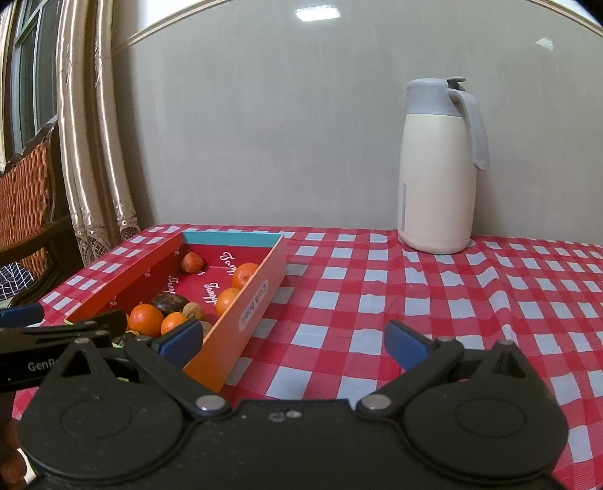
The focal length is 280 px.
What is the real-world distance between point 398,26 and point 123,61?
0.702m

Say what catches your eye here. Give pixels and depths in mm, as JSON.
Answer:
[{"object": "red checked tablecloth", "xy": [433, 301], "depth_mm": 292}]

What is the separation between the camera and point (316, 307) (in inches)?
12.29

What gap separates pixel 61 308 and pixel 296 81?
57.9cm

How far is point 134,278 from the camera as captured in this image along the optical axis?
0.311 metres

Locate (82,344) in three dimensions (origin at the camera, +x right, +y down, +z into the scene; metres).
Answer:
(-0.071, 0.030, 0.072)

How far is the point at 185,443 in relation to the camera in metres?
0.042

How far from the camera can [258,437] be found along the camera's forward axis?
0.153 feet

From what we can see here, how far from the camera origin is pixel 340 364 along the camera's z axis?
0.232 meters

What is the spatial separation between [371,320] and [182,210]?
1.879 feet

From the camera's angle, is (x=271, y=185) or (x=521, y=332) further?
(x=271, y=185)

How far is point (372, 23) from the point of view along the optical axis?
1.220ft

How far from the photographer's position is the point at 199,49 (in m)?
0.484

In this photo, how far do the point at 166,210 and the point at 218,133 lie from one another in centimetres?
26.6

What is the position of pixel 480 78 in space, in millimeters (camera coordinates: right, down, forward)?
(344, -326, 350)

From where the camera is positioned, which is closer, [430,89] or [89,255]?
[430,89]

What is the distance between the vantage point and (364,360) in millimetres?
231
